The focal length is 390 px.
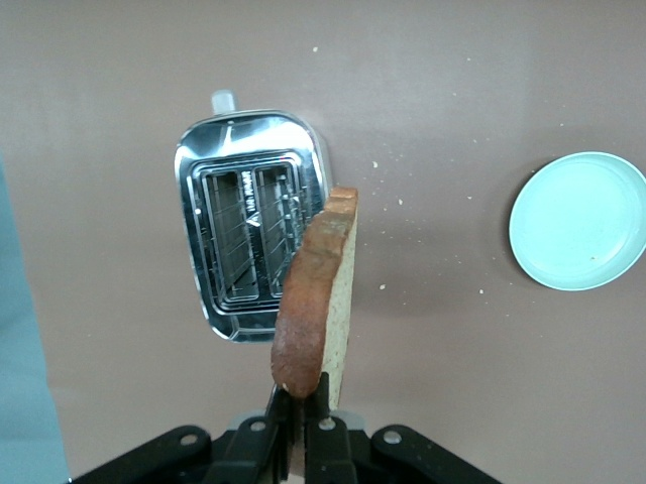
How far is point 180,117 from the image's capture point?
22.33 inches

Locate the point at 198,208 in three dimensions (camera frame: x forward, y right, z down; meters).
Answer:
(0.407, -0.133, -0.040)

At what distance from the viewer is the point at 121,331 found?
0.65m

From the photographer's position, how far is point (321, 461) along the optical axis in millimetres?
94

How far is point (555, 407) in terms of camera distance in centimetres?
63.8

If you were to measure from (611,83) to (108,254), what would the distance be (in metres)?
0.78

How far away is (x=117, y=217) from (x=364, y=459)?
609mm

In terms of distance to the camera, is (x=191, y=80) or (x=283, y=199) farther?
(x=191, y=80)

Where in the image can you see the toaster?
(252, 237)

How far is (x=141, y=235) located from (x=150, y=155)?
0.409 ft

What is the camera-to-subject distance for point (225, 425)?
680mm

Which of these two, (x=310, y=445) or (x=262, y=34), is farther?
(x=262, y=34)

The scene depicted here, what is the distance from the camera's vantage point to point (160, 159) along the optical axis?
582 mm

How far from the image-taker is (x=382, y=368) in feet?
2.10

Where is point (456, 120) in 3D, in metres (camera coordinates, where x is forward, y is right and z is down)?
(0.549, 0.184, -0.178)

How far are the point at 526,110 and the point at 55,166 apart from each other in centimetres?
70.0

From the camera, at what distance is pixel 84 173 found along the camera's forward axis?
1.948ft

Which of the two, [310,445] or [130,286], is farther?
[130,286]
